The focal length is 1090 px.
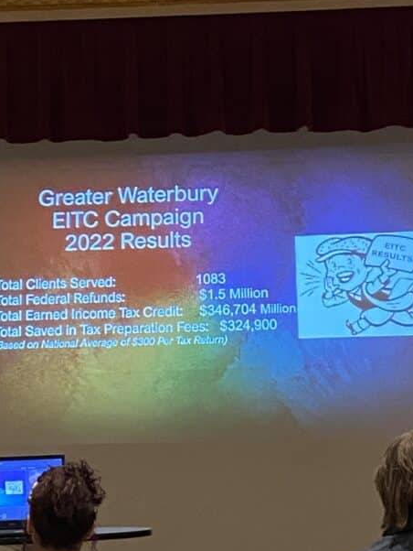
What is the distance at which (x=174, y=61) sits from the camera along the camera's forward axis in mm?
5735

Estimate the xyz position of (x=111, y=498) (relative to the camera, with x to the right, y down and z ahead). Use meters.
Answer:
(-0.50, 1.16, 5.64)

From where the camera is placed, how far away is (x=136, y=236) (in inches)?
224

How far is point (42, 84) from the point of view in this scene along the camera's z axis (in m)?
5.69

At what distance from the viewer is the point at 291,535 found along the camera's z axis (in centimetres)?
562

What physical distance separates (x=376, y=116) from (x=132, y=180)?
132cm

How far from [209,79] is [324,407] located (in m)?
1.81

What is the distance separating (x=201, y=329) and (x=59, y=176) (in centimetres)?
114

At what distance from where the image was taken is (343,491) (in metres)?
5.65

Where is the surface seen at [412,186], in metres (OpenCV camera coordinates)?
(1.09, -0.47, 5.78)

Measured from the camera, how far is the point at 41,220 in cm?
577

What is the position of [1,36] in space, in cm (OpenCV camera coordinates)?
(-109, -127, 578)

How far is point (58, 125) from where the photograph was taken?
5.72 meters

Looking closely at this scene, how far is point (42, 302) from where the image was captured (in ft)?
18.5

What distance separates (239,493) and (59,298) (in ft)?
4.54

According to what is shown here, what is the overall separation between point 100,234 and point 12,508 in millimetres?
1911

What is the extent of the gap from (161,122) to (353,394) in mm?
1728

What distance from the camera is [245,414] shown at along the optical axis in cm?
565
